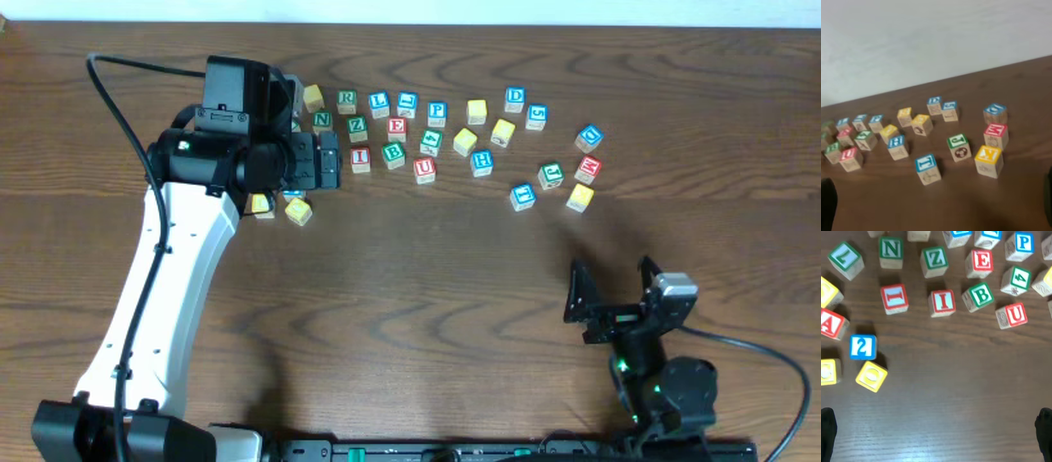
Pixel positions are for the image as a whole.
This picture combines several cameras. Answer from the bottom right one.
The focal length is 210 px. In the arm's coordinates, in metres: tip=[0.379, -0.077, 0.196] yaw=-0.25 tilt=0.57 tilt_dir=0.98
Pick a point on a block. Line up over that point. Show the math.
Block: at (828, 324)
Where the gripper would land: (902, 381)
Offset right in the image ≈ -0.091 m
Offset up in the image ≈ 0.071 m
Image right, in the arm's axes = (cos(yaw), sin(yaw)) = (cos(-0.25), sin(-0.25)) = (0.969, -0.247)
Image up, in the arm's axes = (-sin(yaw), cos(yaw)) = (0.247, 0.969)
Move = offset right · image right + offset up · image up = -0.091 · (0.969, -0.247) + 0.071 · (0.247, 0.969) = (-0.071, 0.091) m
Target = tip + move = (0.379, -0.077) + (-0.071, 0.091) = (0.308, 0.014) m
Length of the move = √((-0.071)² + 0.091²) = 0.115 m
Already lined up (within 0.02 m)? 0.115 ≥ 0.02, so no
